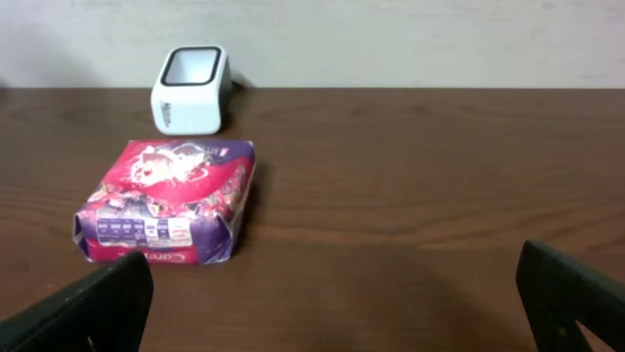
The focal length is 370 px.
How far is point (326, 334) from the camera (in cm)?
24.7
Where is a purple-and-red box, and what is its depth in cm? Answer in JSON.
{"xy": [163, 209], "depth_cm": 28.1}
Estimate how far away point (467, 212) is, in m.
0.343
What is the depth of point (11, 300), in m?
0.278
